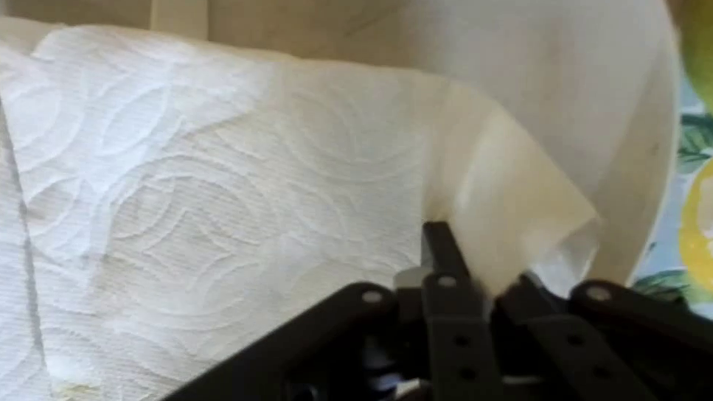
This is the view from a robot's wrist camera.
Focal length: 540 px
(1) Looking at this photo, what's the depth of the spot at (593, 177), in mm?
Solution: It's 183 mm away.
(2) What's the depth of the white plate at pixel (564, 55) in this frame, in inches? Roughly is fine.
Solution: Depth: 7 in.
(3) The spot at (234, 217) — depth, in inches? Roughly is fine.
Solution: Close to 6 in.
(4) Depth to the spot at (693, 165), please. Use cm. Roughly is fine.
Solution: Close to 20 cm.
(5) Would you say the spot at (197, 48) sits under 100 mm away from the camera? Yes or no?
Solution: No
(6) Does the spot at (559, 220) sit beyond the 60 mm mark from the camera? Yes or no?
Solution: Yes
